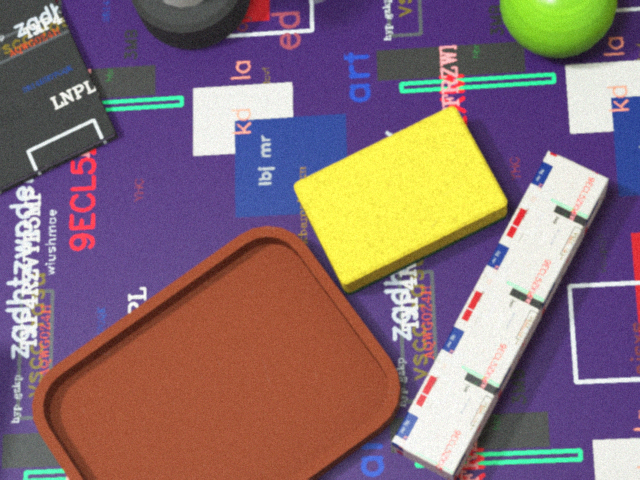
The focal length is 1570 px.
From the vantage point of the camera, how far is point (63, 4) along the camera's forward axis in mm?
1054

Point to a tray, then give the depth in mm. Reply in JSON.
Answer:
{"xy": [224, 376], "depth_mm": 967}

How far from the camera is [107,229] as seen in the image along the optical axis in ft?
3.299

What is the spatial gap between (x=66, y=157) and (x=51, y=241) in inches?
2.22

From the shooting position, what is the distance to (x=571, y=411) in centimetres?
94.1

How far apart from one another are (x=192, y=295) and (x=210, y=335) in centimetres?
2.9

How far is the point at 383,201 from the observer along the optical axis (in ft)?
3.144

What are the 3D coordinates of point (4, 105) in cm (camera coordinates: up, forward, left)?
(8.8, 102.7, 20.6)

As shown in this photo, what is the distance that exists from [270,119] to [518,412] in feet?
0.810

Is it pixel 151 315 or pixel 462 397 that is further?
pixel 151 315

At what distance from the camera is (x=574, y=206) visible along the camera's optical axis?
939 millimetres

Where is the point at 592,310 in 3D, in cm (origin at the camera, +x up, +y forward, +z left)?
(-4.3, 95.7, -16.6)

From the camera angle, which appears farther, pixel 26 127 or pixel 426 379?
pixel 26 127

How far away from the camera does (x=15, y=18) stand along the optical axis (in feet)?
3.423

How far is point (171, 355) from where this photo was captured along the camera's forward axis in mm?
975

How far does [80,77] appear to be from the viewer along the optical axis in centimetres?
102.6

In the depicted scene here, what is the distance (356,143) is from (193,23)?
129 mm
